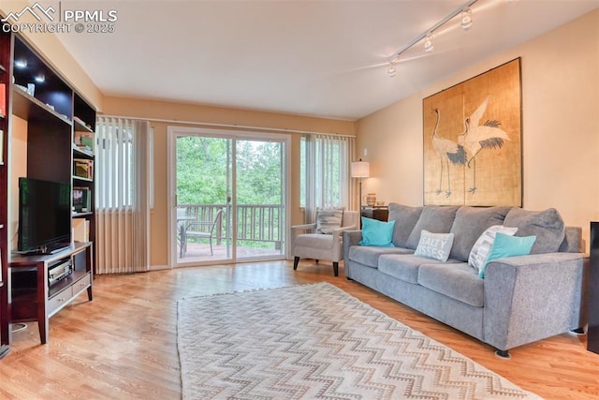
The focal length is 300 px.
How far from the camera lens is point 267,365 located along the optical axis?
1.81m

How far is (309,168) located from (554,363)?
380cm

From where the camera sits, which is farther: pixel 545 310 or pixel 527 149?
pixel 527 149

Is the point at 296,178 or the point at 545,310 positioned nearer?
the point at 545,310

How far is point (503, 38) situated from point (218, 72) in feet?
9.08

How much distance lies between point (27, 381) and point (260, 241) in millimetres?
3549

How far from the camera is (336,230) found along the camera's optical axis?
13.0 ft

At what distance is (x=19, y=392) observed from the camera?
61.7 inches

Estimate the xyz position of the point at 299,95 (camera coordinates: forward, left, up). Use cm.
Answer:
(408, 1, 142)

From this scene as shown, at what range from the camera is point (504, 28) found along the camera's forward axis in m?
2.49

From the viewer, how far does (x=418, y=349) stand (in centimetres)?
200

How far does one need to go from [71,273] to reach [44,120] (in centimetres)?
144

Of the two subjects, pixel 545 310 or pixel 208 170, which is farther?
pixel 208 170

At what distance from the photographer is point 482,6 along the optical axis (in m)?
2.19

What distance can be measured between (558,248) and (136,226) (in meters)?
4.60

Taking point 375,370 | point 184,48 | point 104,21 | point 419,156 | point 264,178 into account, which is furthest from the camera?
point 264,178

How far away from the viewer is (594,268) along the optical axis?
6.72 feet

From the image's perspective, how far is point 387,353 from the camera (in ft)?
6.39

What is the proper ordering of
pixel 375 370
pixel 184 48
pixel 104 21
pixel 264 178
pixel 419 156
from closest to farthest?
pixel 375 370, pixel 104 21, pixel 184 48, pixel 419 156, pixel 264 178

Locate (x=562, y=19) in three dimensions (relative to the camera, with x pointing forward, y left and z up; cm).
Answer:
(237, -206, 142)

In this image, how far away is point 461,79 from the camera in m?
3.30

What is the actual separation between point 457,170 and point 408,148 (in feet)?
2.94

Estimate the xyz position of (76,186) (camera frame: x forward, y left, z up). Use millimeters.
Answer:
(3586, 2650, 156)
